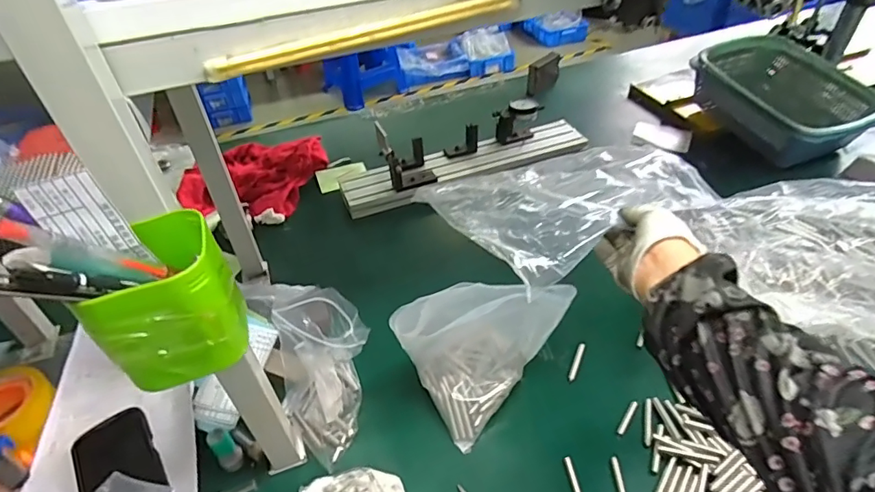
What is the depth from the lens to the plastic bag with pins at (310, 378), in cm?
53.3
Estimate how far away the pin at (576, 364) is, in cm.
62.3
